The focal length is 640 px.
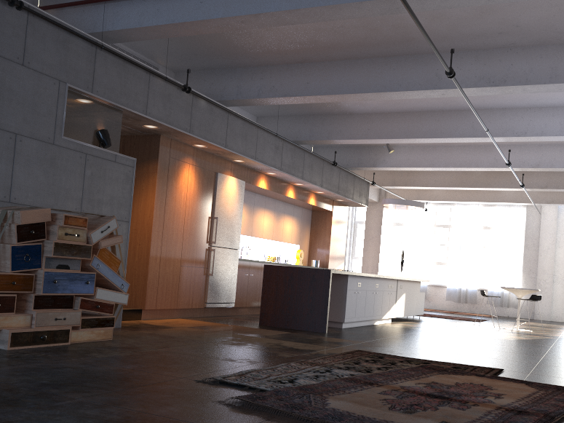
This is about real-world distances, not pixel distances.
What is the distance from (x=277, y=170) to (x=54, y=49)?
5489mm

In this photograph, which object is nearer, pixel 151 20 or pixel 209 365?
pixel 209 365

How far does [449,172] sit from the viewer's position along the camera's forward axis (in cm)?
1725

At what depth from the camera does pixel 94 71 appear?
7520mm

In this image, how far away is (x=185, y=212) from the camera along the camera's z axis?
1011cm

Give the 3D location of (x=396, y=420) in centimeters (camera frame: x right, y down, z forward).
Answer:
(69, 125, 380)

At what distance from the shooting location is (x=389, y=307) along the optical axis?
42.7 ft

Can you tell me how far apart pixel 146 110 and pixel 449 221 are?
644 inches

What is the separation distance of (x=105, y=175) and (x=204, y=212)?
3.00 metres

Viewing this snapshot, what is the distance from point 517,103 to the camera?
10.8 metres

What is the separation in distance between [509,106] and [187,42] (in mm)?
5530

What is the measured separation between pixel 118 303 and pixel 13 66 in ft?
8.58

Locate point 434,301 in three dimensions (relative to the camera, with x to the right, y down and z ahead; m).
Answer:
(5.37, 3.17, 22.51)

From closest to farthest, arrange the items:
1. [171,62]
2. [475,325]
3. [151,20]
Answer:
[151,20]
[171,62]
[475,325]

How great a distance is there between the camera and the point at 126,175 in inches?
318

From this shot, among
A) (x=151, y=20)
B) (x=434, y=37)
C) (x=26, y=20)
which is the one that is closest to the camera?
(x=26, y=20)

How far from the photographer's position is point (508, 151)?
1387 centimetres

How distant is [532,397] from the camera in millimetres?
5045

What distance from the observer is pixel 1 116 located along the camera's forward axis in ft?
20.9

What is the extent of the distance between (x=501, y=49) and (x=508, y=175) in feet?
28.7

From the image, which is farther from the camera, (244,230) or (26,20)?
(244,230)

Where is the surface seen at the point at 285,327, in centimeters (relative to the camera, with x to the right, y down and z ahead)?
(6, 180, 990)

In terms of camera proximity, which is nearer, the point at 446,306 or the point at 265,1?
the point at 265,1
